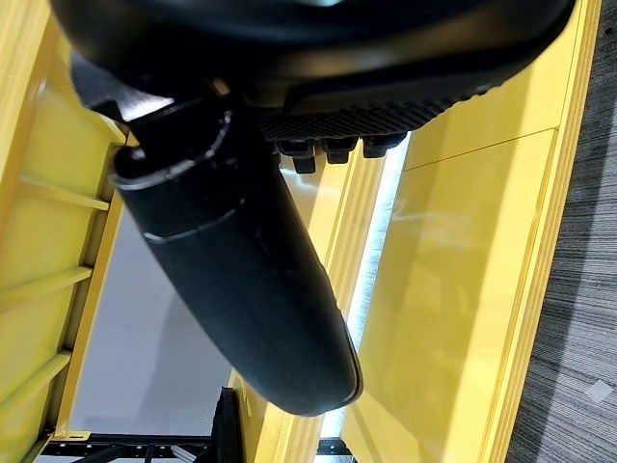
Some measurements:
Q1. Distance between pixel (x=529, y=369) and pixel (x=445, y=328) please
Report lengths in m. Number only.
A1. 0.216

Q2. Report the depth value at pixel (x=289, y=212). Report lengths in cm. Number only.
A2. 7.2

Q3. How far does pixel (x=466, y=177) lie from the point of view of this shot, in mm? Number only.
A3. 708

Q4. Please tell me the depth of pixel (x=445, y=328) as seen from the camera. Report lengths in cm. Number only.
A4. 65.1

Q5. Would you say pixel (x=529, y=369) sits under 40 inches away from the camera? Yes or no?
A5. yes

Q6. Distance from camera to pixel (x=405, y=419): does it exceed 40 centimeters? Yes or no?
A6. yes

